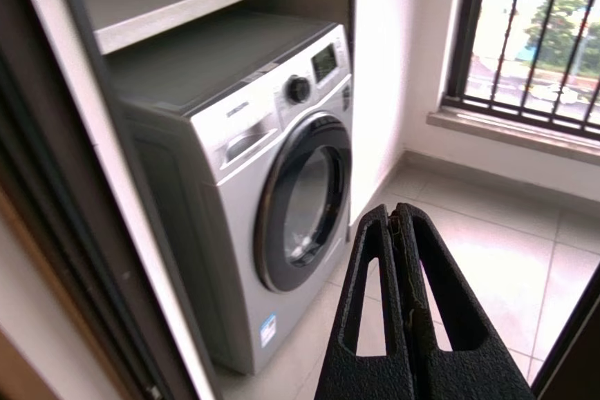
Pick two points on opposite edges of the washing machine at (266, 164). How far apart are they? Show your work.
True size ~ 78.1 cm
Edges: (213, 19), (314, 296)
Size in pixels = sqrt((314 - 213)**2 + (296 - 19)**2) = 295 px
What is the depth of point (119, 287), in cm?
65.3
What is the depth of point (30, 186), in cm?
50.2
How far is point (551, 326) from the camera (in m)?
1.351
